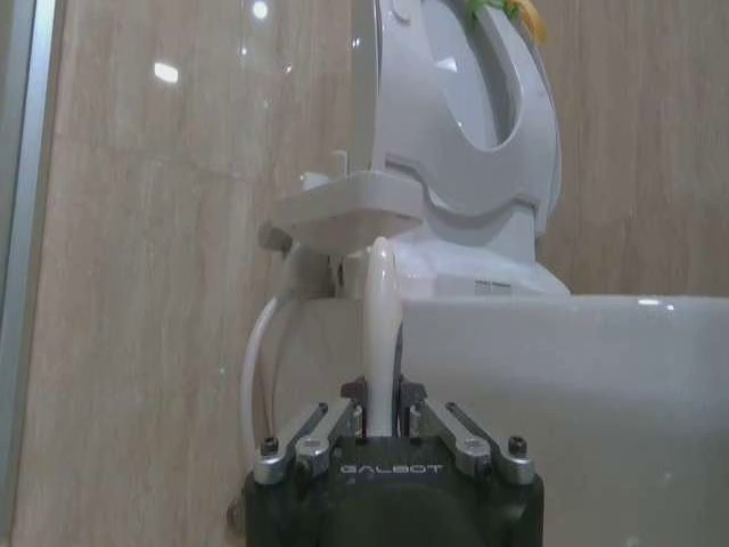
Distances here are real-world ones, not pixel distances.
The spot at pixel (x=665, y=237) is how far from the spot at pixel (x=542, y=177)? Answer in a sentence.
The straight-line distance between the spot at pixel (x=542, y=177) and the spot at pixel (x=665, y=237) is 33.3cm.
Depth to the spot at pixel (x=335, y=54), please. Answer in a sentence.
Along the camera's viewing axis, the spot at pixel (x=335, y=54) is 86.8cm out.
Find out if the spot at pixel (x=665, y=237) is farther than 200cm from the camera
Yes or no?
no
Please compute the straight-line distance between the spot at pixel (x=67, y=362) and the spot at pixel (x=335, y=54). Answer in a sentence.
The spot at pixel (x=67, y=362) and the spot at pixel (x=335, y=54) are 69.6cm apart.
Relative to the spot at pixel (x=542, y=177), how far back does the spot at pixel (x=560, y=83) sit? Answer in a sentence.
The distance from the camera to the spot at pixel (x=560, y=83) exceeds that to the spot at pixel (x=542, y=177) by 33.8cm.
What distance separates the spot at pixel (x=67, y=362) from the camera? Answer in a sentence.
The spot at pixel (x=67, y=362) lies at roughly 54.7cm from the camera.
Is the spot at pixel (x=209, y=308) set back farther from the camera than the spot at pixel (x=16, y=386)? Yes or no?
yes
